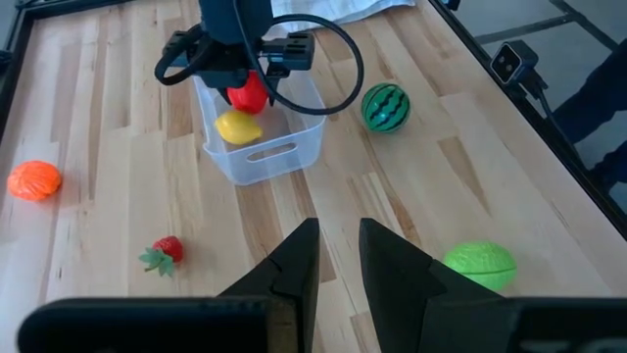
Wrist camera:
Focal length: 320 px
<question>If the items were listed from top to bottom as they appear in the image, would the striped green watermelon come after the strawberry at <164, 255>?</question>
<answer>no</answer>
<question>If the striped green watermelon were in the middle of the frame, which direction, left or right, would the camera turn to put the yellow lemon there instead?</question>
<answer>left</answer>
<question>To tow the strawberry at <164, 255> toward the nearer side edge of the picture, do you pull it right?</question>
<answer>no</answer>
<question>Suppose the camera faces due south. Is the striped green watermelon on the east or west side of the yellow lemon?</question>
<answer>west</answer>
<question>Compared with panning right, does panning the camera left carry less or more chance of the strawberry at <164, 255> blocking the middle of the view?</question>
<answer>more</answer>
